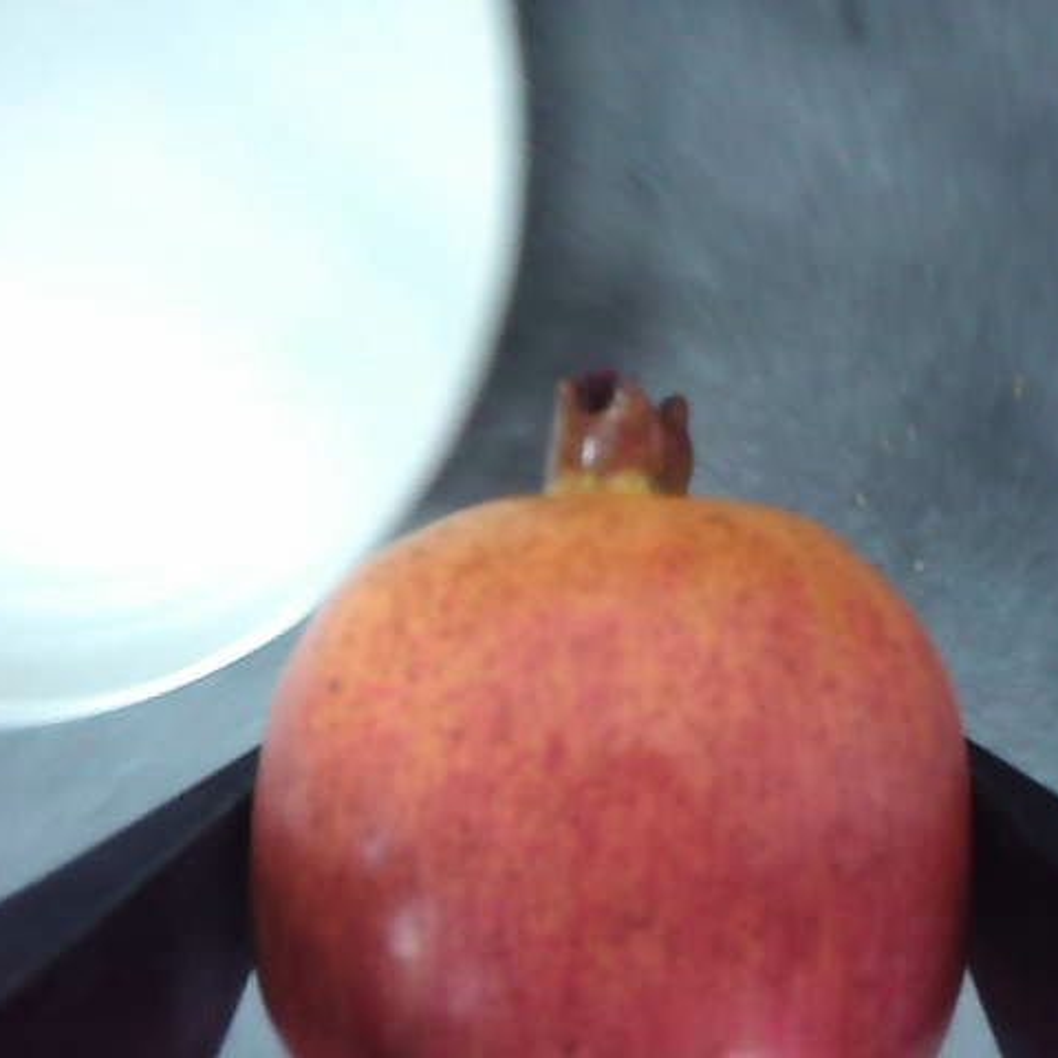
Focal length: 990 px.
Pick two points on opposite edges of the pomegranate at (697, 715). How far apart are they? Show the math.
Physical size ≈ 6.5 cm
Edges: (272, 715), (957, 715)
Apparent size = 957 - 272 = 685 px
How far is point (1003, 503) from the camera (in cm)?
18.0
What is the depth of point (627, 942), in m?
0.075
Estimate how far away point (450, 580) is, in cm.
8.9
